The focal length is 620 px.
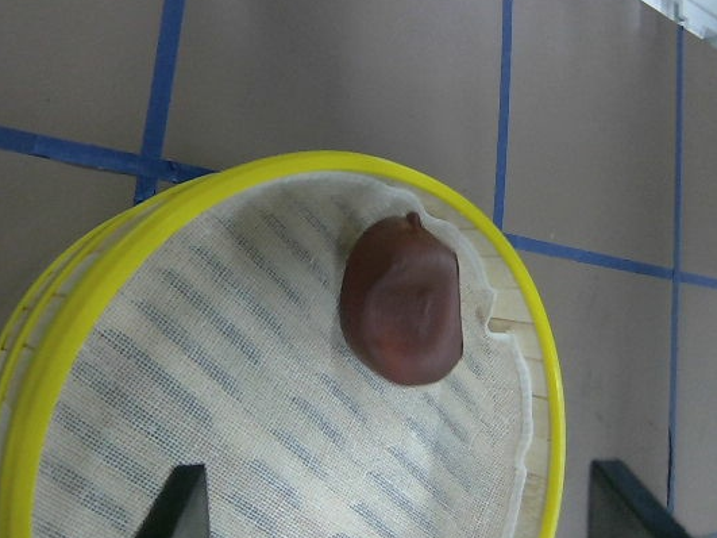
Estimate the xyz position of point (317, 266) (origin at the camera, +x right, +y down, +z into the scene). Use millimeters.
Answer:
(-16, -1, 247)

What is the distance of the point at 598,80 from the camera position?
504 millimetres

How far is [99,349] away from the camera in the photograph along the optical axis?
19.7 cm

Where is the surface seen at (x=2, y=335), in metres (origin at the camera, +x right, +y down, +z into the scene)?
(-0.145, 0.027, 0.251)

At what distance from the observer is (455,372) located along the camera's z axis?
28.9cm

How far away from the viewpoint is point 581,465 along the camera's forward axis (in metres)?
0.48

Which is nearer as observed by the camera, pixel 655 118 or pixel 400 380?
pixel 400 380

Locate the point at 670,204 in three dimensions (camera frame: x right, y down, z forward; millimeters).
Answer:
(279, -58, 561)

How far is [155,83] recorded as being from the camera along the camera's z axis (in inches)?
11.69

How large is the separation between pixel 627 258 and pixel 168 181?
385 mm

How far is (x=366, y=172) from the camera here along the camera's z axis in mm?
239

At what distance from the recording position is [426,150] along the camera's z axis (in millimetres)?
396

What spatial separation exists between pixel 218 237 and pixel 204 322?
0.099ft

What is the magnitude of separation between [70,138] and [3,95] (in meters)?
0.03

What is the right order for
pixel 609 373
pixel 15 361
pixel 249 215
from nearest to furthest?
pixel 15 361
pixel 249 215
pixel 609 373

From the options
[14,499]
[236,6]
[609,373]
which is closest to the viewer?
[14,499]

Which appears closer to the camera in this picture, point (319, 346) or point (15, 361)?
point (15, 361)

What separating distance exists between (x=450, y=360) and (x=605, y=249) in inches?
11.18

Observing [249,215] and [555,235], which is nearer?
[249,215]

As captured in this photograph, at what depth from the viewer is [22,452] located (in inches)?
6.49

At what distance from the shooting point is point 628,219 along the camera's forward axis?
52.3cm

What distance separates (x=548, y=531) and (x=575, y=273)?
0.25 metres

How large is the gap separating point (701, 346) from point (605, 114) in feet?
0.80
